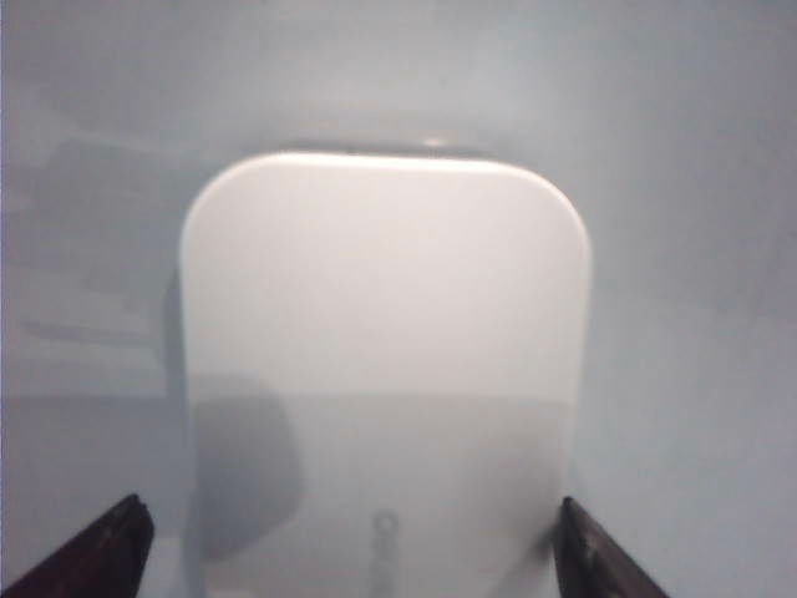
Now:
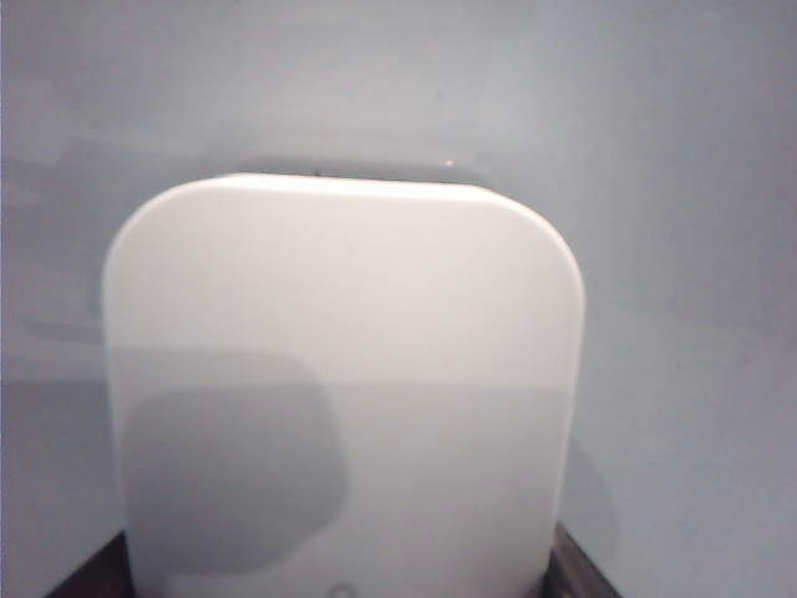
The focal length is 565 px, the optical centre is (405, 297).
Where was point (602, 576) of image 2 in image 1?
on the gripper
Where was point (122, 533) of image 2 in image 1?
on the gripper
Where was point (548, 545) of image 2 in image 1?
moved
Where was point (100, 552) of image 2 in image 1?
on the gripper
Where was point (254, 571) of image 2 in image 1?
[291, 510]
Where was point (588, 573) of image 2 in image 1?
on the gripper
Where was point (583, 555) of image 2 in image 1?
on the gripper
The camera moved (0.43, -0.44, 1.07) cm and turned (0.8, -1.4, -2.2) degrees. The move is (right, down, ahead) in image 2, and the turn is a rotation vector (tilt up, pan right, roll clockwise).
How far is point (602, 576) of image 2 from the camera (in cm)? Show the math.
Match in image 1: it moves with the camera, so can't triangulate
Estimated depth ≈ 8.2 cm
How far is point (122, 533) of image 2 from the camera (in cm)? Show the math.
Match in image 1: it moves with the camera, so can't triangulate
Estimated depth ≈ 8.7 cm
